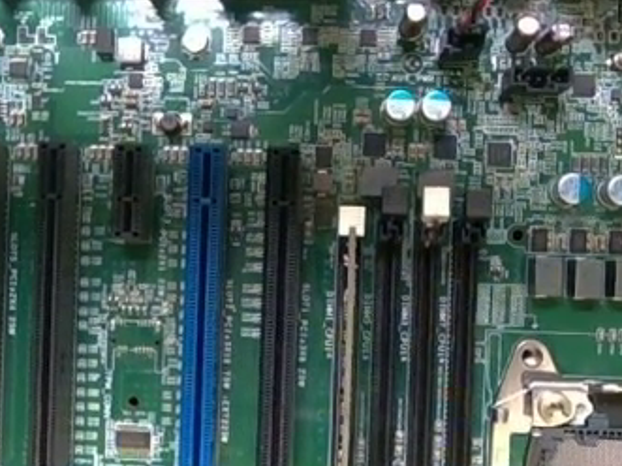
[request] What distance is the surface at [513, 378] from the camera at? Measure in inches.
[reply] 7.8 in.
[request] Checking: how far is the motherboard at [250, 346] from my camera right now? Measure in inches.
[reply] 8.0 in.
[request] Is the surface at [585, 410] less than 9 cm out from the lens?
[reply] No.
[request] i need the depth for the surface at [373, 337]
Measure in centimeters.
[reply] 19.9 cm.
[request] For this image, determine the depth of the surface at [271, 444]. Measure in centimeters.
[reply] 19.3 cm.
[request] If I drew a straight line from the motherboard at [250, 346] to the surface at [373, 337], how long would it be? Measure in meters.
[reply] 0.034 m.
